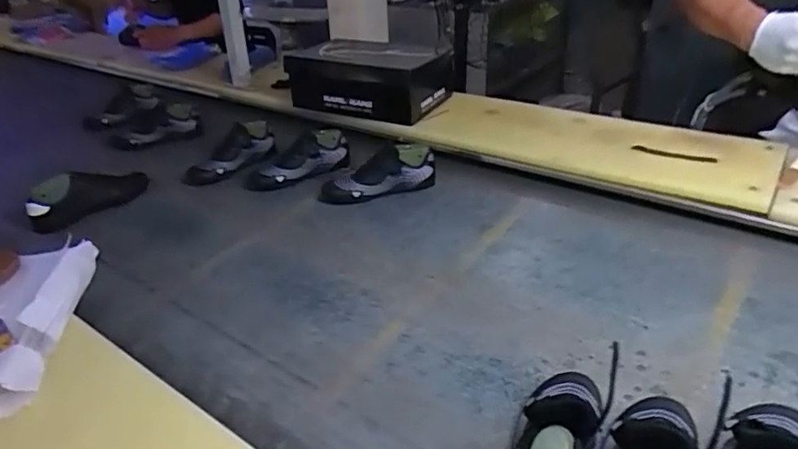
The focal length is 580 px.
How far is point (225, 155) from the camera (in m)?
1.224
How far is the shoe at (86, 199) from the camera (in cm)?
117.2
